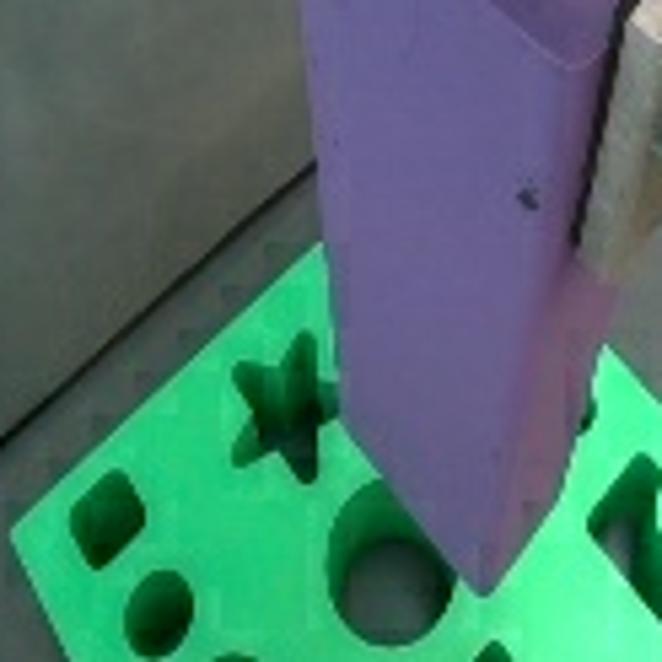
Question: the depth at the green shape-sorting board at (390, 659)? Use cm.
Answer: 32.4

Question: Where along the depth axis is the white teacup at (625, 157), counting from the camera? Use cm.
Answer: Not visible

